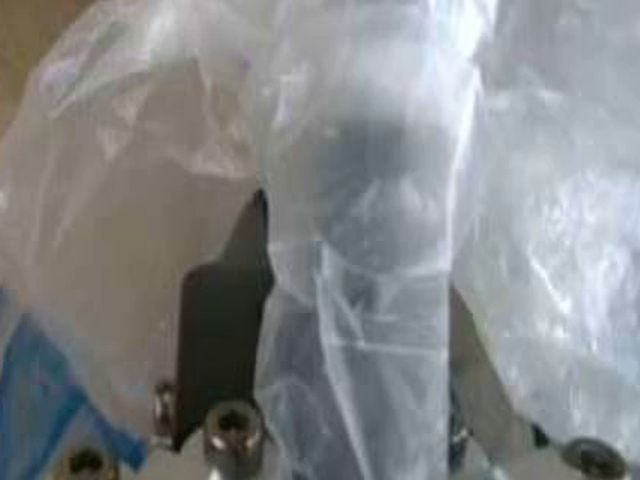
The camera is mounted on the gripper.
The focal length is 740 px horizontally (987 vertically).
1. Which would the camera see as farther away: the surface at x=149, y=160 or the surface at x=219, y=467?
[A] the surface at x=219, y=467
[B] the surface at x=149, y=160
B
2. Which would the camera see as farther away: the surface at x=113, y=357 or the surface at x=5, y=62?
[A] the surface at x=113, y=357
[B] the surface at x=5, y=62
B
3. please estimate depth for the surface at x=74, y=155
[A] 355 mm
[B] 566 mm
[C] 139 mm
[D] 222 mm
C
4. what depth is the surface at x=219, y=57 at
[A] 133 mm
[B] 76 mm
A
